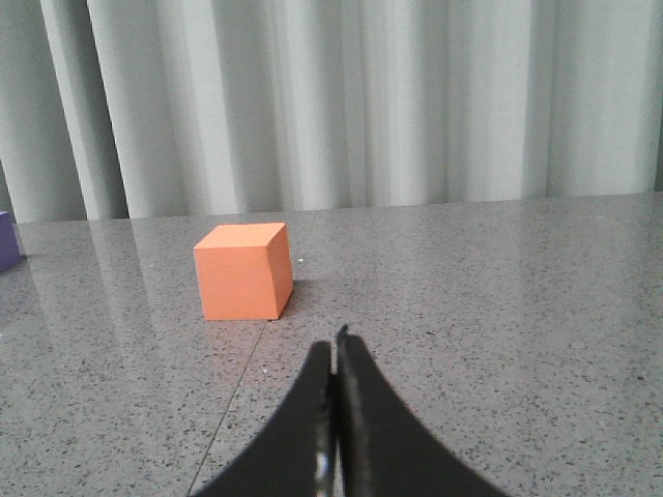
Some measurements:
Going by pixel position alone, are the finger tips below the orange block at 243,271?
Yes.
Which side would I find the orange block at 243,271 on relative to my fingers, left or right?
It's left for the orange block at 243,271.
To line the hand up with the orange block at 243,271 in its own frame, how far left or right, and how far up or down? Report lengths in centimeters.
Go 7.0 centimeters left and 9.2 centimeters down.
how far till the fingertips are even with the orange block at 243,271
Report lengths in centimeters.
About 25.8 centimeters, forward only.
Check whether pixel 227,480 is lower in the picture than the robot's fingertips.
Yes.
